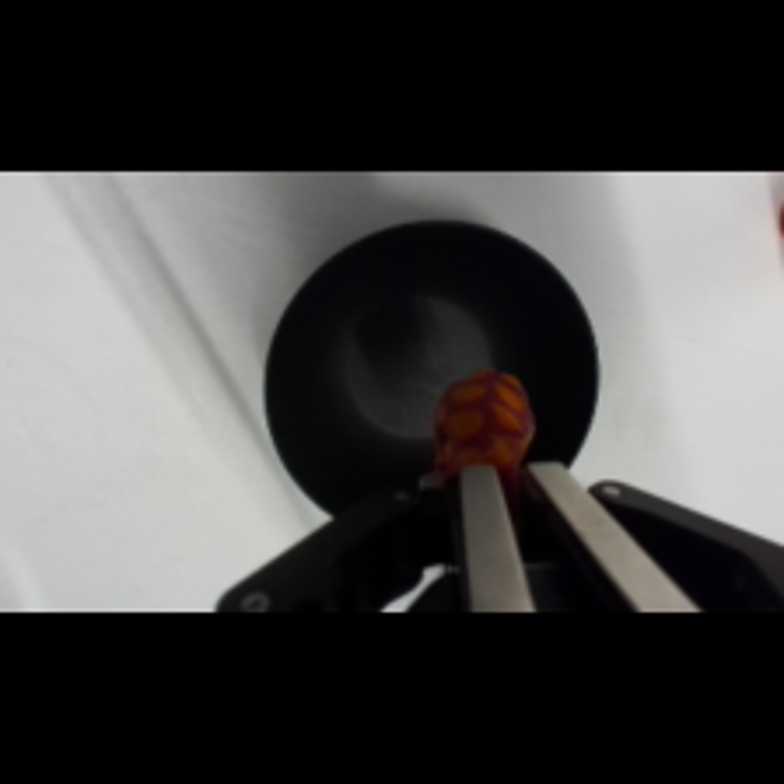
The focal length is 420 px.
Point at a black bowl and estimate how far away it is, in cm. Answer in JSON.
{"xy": [362, 358], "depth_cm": 27.3}
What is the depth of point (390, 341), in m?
0.271
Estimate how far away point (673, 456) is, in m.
0.308
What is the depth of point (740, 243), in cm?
27.1
